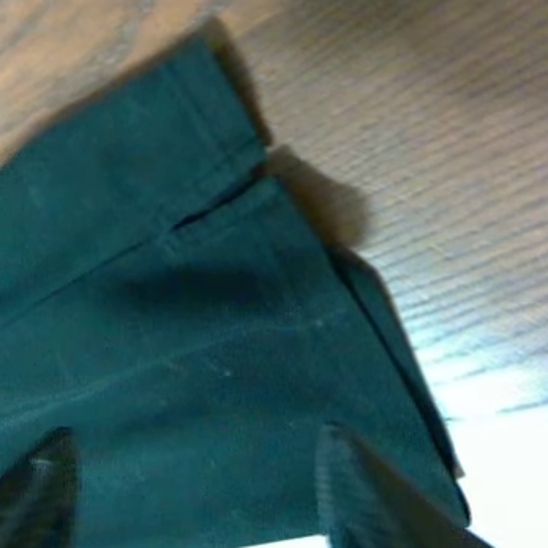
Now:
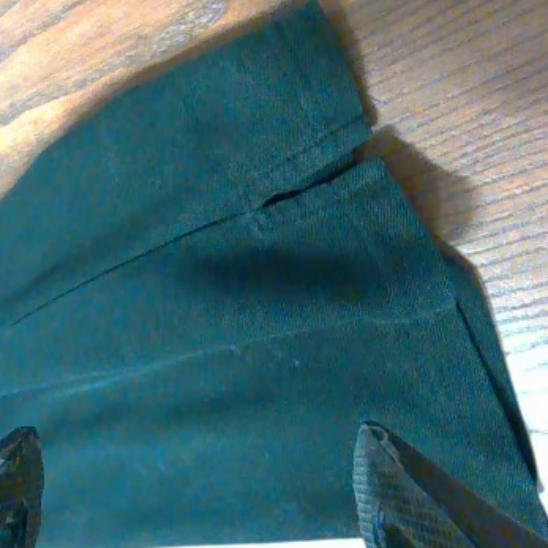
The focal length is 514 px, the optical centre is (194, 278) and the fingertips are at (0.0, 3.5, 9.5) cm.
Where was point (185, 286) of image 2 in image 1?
[110, 309]
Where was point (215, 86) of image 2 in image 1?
[122, 122]
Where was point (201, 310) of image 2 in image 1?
[126, 330]
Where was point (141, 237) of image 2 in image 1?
[69, 266]
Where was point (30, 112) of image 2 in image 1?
out of view
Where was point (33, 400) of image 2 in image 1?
out of view
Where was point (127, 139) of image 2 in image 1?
[48, 176]
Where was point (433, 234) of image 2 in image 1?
[333, 242]
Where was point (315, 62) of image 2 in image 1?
[207, 95]
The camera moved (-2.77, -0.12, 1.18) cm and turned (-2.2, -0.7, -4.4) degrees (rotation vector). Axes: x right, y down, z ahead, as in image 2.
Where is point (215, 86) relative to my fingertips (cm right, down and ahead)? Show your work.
Match in image 1: (122, 122)
Lens distortion: small
Without the rotation = (122, 122) rotated by (2.2, 0.7, 4.4) degrees = (141, 96)
Parallax in x = 141 - 215 = -74 px
Pixels from centre = 141 - 194 = -53 px
Depth = (focal length * move right - pixels from centre * move ahead) / parallax = (514 * (-2.77) - (-53) * 1.18) / (-74) = (-1423.78 - (-62.54)) / (-74) = -1361.24 / (-74) = 18.4 cm
Right of the camera = (x - centre x) * depth / focal length = (215 - 194) * 18.4 / 514 = 0.8 cm
Down from the camera = (y - centre y) * depth / focal length = (86 - 278) * 18.4 / 514 = -6.9 cm
From the fingertips = (right, down, depth) - fingertips = (0.8, -6.9, 18.4) - (0.0, 3.5, 9.5) = (0.8, -10.4, 8.9) cm
Between the fingers? no
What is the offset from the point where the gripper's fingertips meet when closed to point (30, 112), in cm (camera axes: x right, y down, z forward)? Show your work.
Match in image 1: out of view, so can't triangulate
Depth by eye ~ 23.7 cm
Right of the camera = (x - centre x) * depth / focal length = (30 - 194) * 23.7 / 514 = -7.6 cm
Down from the camera = (y - centre y) * depth / focal length = (112 - 278) * 23.7 / 514 = -7.7 cm
From the fingertips = (right, down, depth) - fingertips = (-7.6, -7.7, 23.7) - (0.0, 3.5, 9.5) = (-7.6, -11.2, 14.2) cm
Between the fingers? no
